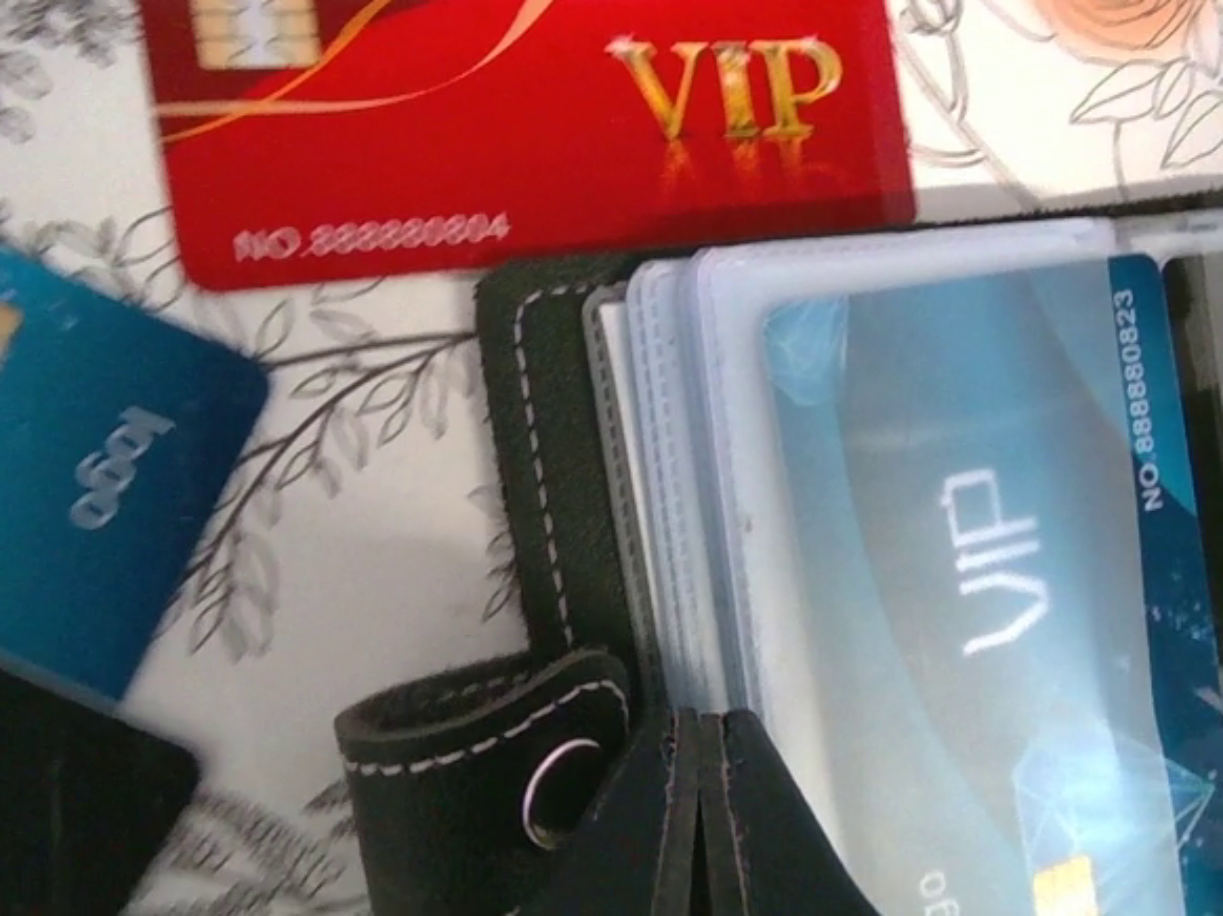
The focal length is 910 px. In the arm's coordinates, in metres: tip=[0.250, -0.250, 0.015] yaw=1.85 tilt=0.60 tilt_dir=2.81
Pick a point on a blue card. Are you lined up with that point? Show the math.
Blue card: pixel (22, 427)
Going straight down, the gripper lands at: (672, 734)
Error right in the image ≈ -0.064 m
Error up in the image ≈ 0.036 m
Image right, in the arm's axes = (cos(yaw), sin(yaw)) = (cos(1.85), sin(1.85)) = (-0.276, 0.961)
Image up, in the arm's axes = (-sin(yaw), cos(yaw)) = (-0.961, -0.276)
Move = error right × image right + error up × image up = -0.064 × (-0.276, 0.961) + 0.036 × (-0.961, -0.276) = (-0.017, -0.071) m
Target = tip + move = (0.250, -0.250) + (-0.017, -0.071) = (0.233, -0.321) m
Length of the move = √((-0.017)² + (-0.071)²) = 0.073 m
Lined up (within 0.02 m)? 0.073 ≥ 0.02, so no
